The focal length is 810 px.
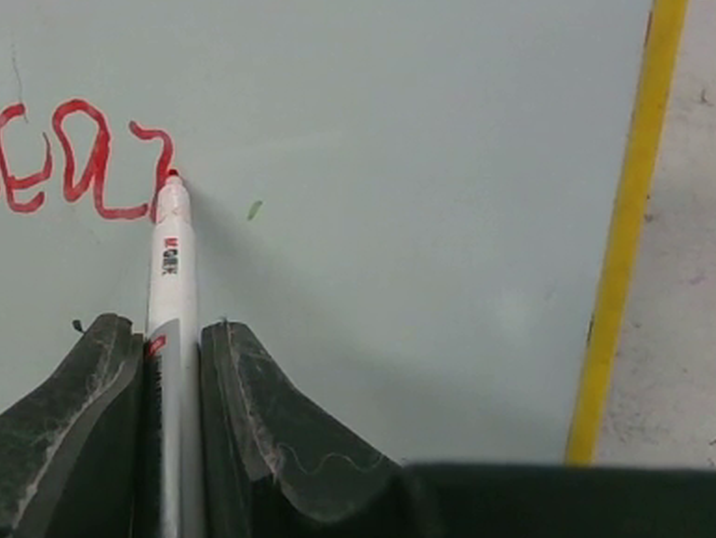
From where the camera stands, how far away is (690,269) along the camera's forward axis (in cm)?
31.8

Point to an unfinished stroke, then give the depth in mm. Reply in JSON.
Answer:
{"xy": [166, 140], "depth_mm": 206}

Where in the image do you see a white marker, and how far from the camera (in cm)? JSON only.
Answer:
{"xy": [170, 274], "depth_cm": 16.0}

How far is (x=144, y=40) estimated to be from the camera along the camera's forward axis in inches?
7.69

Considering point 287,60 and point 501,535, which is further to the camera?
point 287,60

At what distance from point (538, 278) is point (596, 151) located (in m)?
0.032

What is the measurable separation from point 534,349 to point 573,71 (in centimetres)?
6.6

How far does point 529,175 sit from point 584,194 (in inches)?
0.48

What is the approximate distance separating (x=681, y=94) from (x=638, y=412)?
0.430ft

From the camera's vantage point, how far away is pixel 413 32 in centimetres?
18.2

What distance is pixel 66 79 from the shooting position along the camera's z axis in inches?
8.05

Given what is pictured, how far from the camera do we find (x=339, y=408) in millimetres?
227

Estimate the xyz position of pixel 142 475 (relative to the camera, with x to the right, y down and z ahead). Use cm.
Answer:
(-2.9, 2.7, 10.5)

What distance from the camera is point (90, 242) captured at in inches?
8.80

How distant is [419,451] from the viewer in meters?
0.226

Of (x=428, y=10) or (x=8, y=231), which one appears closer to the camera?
(x=428, y=10)

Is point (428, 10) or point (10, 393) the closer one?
point (428, 10)

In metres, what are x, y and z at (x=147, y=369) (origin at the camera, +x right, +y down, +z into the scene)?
(-0.034, 0.016, 0.127)

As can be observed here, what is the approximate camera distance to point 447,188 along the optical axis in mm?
195
